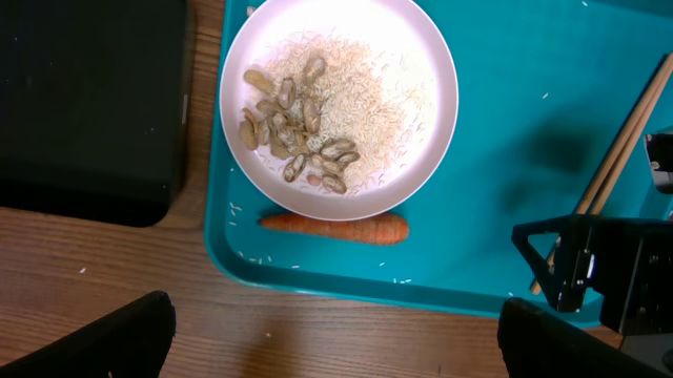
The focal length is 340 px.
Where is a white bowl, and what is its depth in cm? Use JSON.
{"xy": [403, 29], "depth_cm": 26.8}
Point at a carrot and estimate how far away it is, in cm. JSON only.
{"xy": [382, 230], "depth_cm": 28.9}
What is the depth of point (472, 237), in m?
0.321
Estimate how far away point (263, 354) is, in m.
0.342
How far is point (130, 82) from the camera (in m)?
0.271
